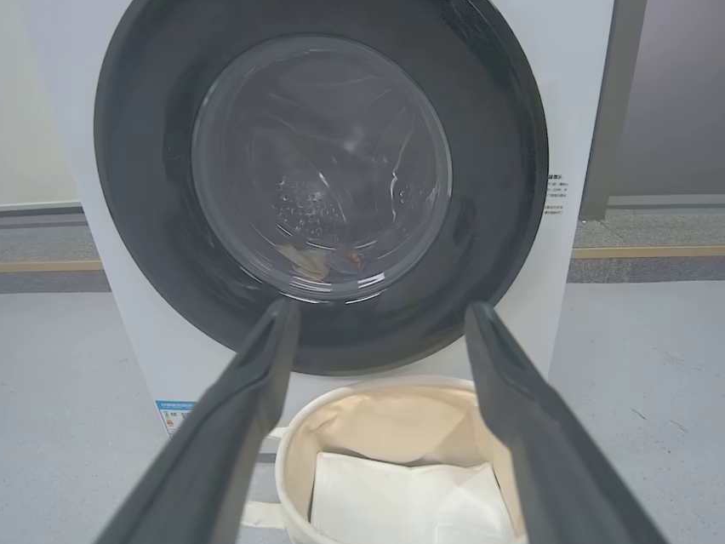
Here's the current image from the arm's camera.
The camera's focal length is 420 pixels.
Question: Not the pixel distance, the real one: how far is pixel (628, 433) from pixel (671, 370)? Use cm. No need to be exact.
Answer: About 25 cm

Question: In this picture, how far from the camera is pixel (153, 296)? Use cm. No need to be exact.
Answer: About 58 cm

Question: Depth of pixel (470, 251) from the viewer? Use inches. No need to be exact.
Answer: About 19 in

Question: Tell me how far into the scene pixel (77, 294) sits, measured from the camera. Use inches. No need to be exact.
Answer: About 55 in

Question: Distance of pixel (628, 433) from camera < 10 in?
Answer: No

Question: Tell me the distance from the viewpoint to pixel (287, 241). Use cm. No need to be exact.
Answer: About 57 cm

